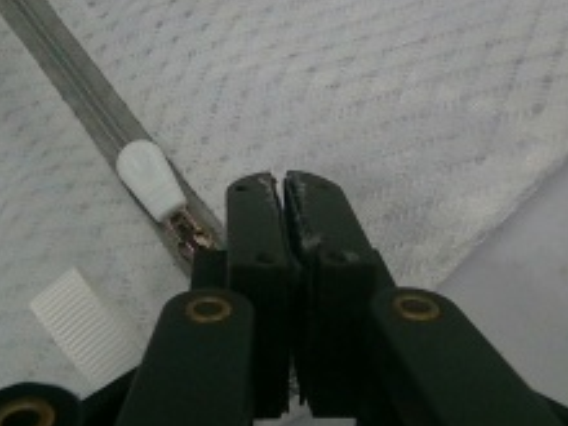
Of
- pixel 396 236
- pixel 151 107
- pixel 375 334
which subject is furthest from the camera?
pixel 151 107

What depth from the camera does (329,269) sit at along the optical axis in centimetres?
6.7

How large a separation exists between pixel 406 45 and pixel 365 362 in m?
0.080

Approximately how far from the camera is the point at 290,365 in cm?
7.7

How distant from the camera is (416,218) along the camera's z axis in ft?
0.363

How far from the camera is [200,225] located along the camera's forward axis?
0.108 meters

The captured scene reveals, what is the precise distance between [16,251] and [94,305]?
5.4 centimetres

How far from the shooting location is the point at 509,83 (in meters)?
0.117

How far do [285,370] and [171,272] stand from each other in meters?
0.042

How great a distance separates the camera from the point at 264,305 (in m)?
0.070

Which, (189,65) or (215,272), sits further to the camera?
(189,65)

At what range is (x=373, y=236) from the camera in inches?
4.36

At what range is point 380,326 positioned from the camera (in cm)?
6.3

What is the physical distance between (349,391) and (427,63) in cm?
7.8

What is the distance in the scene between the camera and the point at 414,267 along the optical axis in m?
0.107

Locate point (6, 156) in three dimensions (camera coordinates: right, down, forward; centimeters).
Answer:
(-6.9, -1.4, 13.4)

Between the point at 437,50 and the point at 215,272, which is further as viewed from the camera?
the point at 437,50

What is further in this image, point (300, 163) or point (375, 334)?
point (300, 163)

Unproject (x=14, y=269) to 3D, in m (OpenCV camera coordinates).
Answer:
(-0.061, 0.013, 0.122)

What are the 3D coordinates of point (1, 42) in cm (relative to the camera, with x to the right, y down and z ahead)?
(-7.6, -4.6, 14.5)

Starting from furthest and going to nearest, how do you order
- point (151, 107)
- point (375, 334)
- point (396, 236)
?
1. point (151, 107)
2. point (396, 236)
3. point (375, 334)

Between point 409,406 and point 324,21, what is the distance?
0.099 metres

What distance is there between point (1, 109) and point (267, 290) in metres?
0.105
